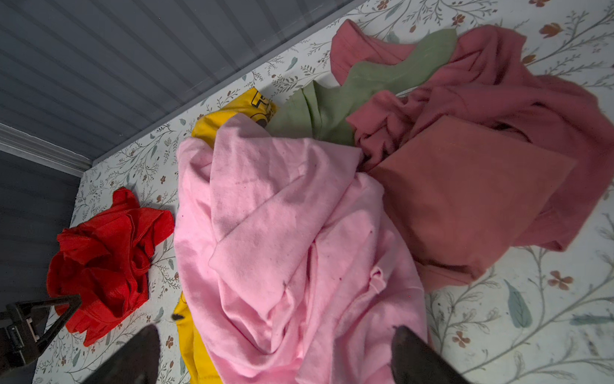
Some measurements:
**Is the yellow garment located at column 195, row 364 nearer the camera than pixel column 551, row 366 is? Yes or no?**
no

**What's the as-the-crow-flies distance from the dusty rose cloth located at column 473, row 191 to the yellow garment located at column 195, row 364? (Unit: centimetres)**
32.9 centimetres

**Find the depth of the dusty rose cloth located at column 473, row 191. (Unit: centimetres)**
21.0 centimetres

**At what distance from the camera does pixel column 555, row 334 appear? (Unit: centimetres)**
21.9 centimetres

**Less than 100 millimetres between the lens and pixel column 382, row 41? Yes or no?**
no

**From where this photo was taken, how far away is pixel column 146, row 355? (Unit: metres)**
0.074 metres

